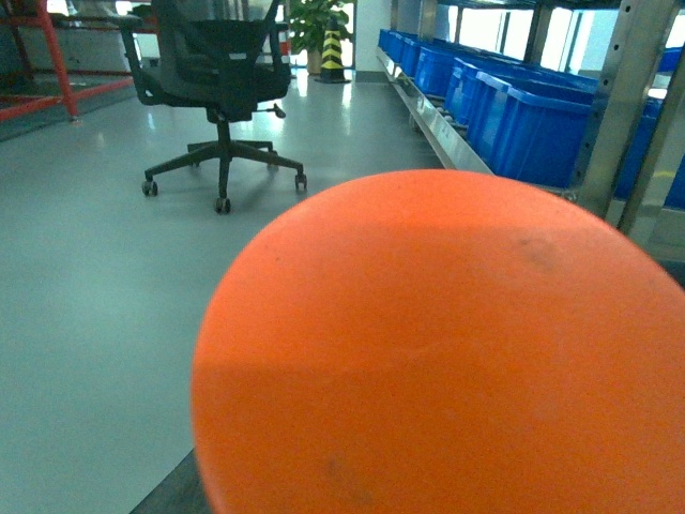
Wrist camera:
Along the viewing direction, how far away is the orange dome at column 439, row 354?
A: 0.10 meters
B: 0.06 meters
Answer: B
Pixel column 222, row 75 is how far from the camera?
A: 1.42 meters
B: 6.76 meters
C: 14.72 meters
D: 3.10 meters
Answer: A
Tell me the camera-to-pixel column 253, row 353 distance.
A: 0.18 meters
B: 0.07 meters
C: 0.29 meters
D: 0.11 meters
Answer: B
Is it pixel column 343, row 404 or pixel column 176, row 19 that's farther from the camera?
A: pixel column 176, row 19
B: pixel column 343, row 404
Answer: A
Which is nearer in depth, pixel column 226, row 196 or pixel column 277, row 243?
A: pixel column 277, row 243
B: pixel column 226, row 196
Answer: A
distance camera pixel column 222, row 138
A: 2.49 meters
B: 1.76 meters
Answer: B
